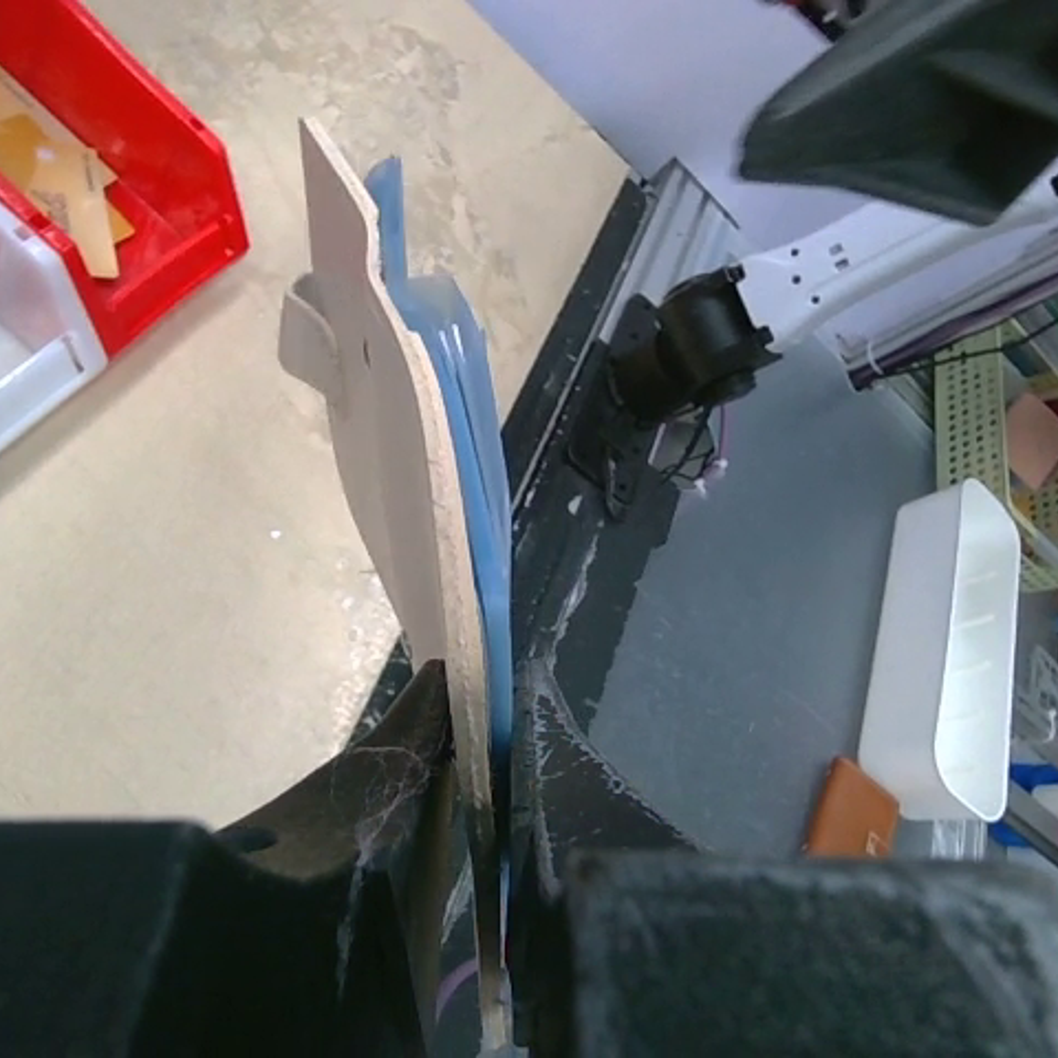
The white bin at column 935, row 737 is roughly thirteen centimetres across.
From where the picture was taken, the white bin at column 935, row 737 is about seventy centimetres away.
